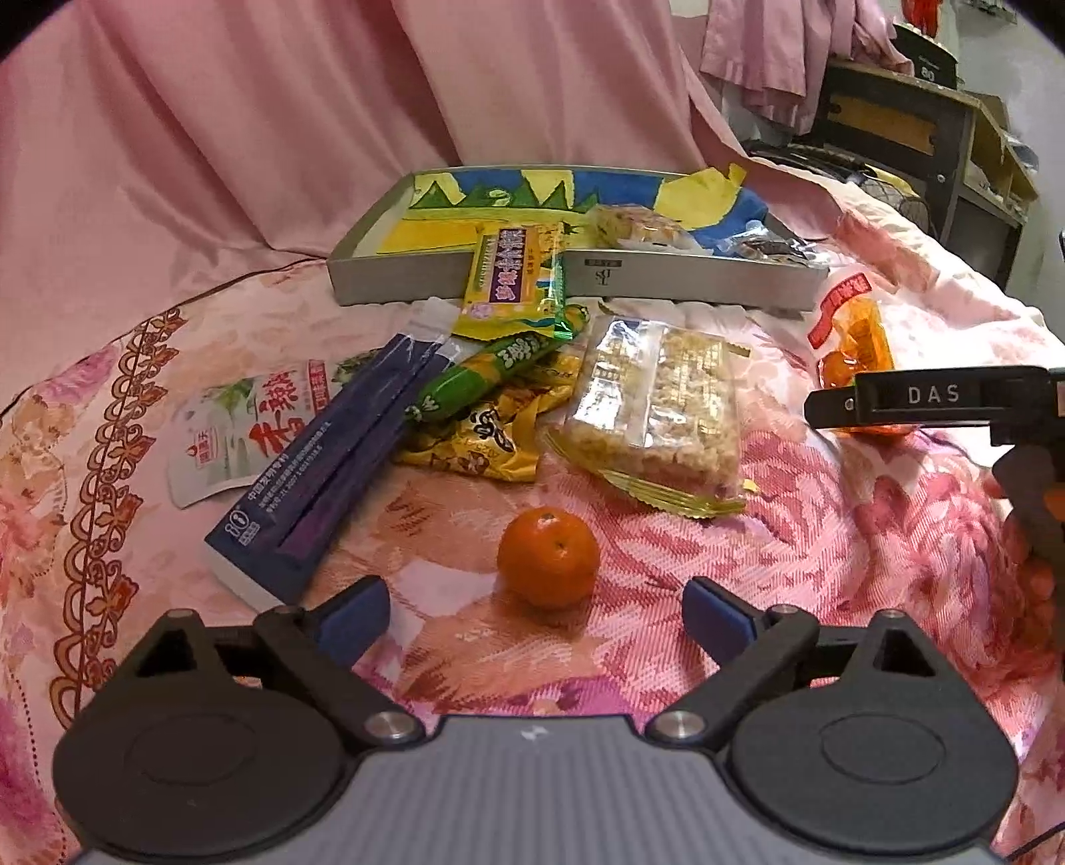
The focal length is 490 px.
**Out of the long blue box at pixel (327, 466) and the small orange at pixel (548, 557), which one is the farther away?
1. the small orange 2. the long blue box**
2

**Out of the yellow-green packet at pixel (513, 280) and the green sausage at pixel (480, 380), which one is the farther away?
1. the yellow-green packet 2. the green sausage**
1

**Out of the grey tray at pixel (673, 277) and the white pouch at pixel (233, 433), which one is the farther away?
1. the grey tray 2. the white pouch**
1

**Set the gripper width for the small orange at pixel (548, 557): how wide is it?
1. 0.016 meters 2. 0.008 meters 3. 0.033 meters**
3

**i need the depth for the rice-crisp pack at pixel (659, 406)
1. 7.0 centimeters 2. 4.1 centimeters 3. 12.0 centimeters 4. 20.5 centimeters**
4

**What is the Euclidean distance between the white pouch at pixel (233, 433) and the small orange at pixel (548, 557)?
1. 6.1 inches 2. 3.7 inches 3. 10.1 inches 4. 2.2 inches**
1

